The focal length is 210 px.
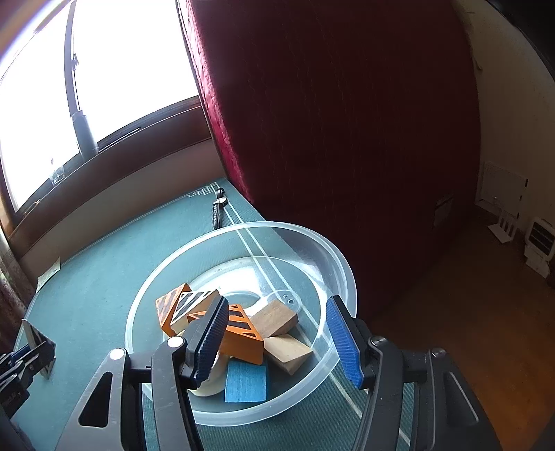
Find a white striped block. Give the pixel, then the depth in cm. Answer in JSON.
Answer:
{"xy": [193, 302], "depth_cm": 18.2}

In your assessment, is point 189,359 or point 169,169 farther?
point 169,169

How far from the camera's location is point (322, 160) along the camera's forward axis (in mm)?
442

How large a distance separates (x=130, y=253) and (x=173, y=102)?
57.3cm

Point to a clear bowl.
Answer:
(342, 274)

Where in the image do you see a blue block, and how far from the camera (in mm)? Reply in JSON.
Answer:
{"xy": [246, 383], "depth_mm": 123}

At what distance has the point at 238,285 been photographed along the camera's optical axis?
0.234m

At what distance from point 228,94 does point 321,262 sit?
1.130 feet

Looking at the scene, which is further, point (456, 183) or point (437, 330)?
point (456, 183)

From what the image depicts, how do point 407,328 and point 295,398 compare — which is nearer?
point 295,398

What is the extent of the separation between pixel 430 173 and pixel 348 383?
81.8cm

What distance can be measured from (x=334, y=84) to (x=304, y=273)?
42.2 centimetres

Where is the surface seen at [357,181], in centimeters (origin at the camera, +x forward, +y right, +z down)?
(50.4, 20.2, -16.0)

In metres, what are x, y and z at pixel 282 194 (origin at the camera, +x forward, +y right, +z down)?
(0.447, 0.009, -0.104)

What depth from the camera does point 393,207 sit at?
607 mm

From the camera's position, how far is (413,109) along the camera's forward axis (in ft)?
1.576

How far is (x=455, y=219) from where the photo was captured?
2.958 ft

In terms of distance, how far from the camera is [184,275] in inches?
9.87

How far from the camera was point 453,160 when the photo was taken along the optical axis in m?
0.679

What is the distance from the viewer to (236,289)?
0.229 m
